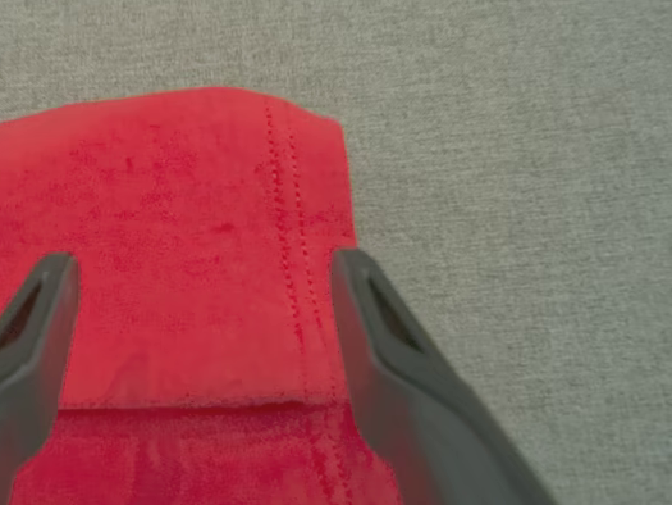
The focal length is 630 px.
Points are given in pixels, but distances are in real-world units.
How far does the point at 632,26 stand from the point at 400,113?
0.282 feet

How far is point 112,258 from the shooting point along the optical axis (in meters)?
0.149

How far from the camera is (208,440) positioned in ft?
0.517

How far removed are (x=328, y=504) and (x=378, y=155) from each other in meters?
0.100

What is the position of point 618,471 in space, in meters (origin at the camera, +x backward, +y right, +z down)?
(-0.186, 0.071, 0.056)

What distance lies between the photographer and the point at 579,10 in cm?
22.9

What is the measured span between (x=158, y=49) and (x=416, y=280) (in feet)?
0.362

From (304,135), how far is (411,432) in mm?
90

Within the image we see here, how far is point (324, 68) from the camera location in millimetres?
207

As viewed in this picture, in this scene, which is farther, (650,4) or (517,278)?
(650,4)

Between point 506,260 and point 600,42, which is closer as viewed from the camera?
point 506,260

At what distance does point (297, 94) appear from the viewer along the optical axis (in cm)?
20.3

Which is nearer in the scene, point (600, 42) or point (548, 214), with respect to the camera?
point (548, 214)

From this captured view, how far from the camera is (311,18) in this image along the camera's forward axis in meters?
0.214

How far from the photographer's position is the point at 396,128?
20.4 centimetres

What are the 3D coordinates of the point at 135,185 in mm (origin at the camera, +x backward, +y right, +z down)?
(-150, -49, -16)

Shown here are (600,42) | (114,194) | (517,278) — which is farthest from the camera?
(600,42)

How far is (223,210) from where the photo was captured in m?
0.153

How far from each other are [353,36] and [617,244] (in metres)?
0.100

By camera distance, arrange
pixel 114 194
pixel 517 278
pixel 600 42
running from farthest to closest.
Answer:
pixel 600 42 → pixel 517 278 → pixel 114 194

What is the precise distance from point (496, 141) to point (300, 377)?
0.329ft

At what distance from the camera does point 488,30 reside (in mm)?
222

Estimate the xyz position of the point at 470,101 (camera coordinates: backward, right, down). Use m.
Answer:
(-0.211, 0.041, -0.047)
